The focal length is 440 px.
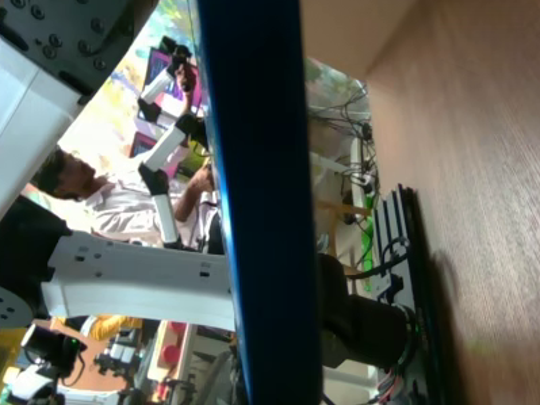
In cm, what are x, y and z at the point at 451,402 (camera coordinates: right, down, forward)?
(16.0, 17.7, 38.3)

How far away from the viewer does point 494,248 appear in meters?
0.401

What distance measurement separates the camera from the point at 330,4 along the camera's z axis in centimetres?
74.4

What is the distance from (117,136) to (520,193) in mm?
2871

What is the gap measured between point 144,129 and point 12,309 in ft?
8.620

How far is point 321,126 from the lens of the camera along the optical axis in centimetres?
272.3

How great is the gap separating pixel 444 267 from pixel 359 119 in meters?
2.362

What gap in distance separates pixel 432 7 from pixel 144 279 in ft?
1.945

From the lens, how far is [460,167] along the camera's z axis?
1.591 feet

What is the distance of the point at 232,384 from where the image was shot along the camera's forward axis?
0.245ft

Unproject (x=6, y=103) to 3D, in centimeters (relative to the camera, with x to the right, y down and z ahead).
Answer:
(-15.1, -5.6, 24.7)

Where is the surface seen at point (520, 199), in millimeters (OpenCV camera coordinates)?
(223, -2, 394)

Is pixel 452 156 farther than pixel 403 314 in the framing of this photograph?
Yes

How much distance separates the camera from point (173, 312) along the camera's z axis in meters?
0.369

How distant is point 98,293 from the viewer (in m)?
0.354

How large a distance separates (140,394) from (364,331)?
1096 mm

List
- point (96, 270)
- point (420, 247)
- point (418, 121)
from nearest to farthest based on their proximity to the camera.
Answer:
point (96, 270), point (420, 247), point (418, 121)

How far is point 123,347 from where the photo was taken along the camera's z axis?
233.7 cm

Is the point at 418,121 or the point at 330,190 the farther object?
the point at 330,190

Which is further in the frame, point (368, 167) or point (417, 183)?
point (368, 167)

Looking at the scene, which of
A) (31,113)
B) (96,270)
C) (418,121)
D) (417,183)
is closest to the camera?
(31,113)

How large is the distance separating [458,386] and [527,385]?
70 mm

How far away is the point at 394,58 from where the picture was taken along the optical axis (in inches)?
29.27
